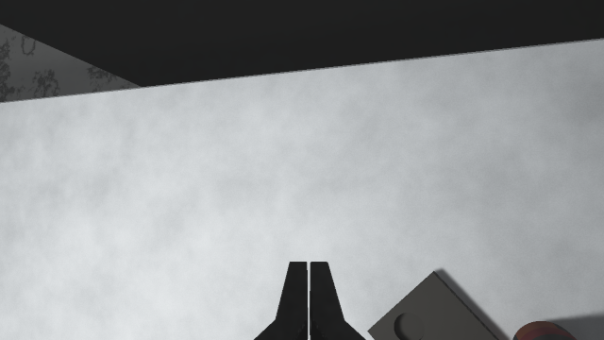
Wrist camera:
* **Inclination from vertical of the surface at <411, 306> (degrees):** 90
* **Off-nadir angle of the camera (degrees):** 20
